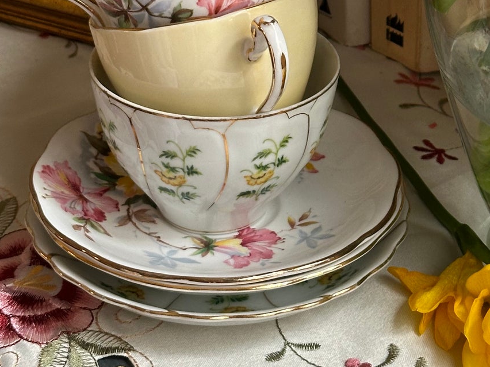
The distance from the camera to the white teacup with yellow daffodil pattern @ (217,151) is 57 cm.
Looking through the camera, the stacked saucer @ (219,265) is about 58 cm away.
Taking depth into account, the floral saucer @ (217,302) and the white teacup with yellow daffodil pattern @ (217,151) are 5 cm apart.
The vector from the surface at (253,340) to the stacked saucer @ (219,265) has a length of 3 cm.
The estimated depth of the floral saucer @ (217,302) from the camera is 56 cm.
